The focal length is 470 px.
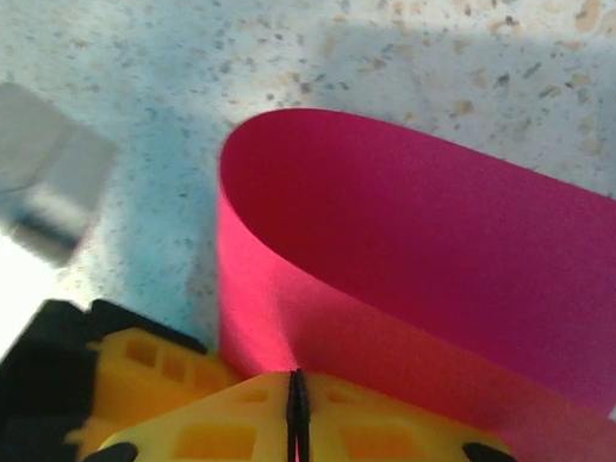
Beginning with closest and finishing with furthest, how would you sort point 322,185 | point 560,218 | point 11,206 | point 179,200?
point 11,206, point 560,218, point 322,185, point 179,200

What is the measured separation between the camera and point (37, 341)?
0.368 feet

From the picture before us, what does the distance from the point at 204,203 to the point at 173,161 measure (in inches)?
0.76

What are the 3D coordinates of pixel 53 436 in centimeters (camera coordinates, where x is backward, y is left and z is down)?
(-9.8, 5.5, 4.4)

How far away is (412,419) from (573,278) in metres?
0.04

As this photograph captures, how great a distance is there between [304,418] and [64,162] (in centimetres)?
5.5

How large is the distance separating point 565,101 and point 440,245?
0.117ft

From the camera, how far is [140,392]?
0.12 m

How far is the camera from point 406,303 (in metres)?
0.10

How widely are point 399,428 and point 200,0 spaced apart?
0.410 ft

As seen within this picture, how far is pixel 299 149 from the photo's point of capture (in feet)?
0.37

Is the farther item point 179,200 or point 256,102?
point 179,200

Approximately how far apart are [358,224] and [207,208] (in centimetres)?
5.9

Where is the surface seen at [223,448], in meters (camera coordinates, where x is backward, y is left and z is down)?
(-0.072, 0.013, 0.034)

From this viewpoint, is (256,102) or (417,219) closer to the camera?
(417,219)

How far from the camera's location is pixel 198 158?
146 millimetres

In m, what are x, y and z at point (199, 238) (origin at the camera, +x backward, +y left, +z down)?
(-0.152, 0.036, 0.003)

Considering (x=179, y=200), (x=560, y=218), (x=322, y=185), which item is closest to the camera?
(x=560, y=218)

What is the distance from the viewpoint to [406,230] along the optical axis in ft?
0.34

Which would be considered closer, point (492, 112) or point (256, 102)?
point (492, 112)

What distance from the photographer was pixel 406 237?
103 millimetres

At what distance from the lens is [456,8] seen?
0.10 m

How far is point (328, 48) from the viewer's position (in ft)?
0.37
